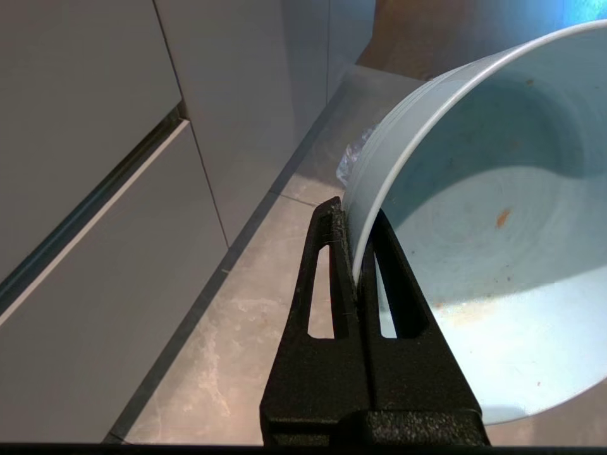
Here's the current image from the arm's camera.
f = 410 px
Q1. In this picture, how far from the camera is pixel column 119, row 312, in inches? Answer in a sentence.
A1. Pixel column 119, row 312 appears at a camera distance of 21.3 in.

Q2. Which is farther out, pixel column 183, row 208 or pixel column 14, row 35? Answer in a sentence.
A2. Measured from the camera, the farther of pixel column 183, row 208 and pixel column 14, row 35 is pixel column 183, row 208.

Q3. What is the depth separation between pixel column 145, row 48 and pixel column 201, row 252, the farther of the two, in inches? Answer in a sentence.
A3. From the viewpoint, pixel column 201, row 252 is farther than pixel column 145, row 48 by approximately 10.3 in.

